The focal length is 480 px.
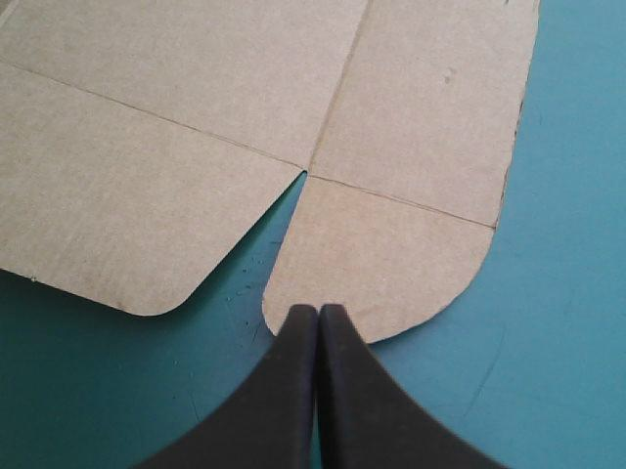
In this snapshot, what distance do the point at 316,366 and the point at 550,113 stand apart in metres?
0.181

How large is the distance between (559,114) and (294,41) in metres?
0.129

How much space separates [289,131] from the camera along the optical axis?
0.220 meters

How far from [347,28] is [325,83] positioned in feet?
0.116

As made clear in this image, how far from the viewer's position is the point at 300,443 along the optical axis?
0.213 ft

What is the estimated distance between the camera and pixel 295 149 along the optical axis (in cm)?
21.6

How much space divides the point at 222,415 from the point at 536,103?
0.207m

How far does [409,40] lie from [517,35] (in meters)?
0.053

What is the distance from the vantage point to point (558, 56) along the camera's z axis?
233 millimetres

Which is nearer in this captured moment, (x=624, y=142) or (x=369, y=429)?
(x=369, y=429)

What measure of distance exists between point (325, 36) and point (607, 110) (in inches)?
5.34

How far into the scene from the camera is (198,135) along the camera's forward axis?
0.220m

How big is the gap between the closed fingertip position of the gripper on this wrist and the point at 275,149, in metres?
0.113

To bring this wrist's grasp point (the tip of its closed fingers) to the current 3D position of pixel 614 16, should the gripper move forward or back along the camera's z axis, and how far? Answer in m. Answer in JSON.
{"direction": "forward", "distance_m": 0.120}

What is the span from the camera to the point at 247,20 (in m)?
0.246

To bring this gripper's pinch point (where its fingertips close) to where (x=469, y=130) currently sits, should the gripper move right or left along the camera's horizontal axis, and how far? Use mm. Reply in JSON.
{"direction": "right", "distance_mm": 70}

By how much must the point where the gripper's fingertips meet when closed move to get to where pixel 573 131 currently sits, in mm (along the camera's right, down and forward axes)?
(115, -68, 95)

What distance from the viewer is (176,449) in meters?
0.062

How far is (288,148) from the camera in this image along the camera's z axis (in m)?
0.216

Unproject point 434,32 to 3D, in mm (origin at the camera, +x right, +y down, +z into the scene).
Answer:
(61, -89, 241)

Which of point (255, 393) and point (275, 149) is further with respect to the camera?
point (275, 149)

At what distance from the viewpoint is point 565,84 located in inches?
8.91

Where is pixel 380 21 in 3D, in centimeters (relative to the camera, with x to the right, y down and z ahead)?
(3.4, -9.6, 24.5)

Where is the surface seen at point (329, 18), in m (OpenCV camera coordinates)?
(0.009, -0.098, 0.246)

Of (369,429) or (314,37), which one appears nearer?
(369,429)
